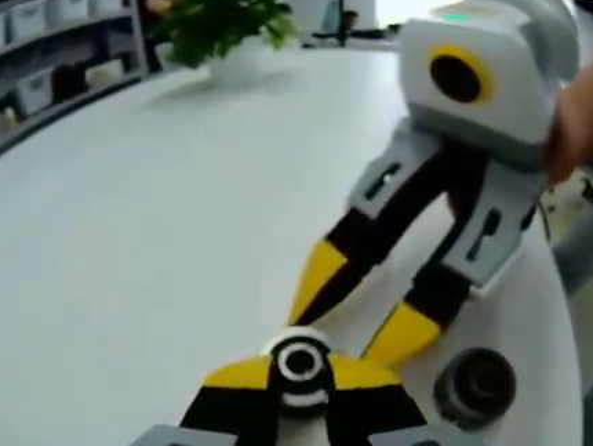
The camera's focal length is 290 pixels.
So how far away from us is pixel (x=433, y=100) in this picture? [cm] 11.1 centimeters
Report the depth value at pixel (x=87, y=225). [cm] 23.5 centimeters
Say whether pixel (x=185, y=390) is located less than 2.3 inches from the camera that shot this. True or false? False
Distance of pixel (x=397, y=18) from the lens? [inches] 145.8 inches
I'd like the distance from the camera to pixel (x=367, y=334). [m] 0.152 meters
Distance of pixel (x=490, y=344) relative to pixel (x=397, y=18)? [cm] 514.5 centimeters
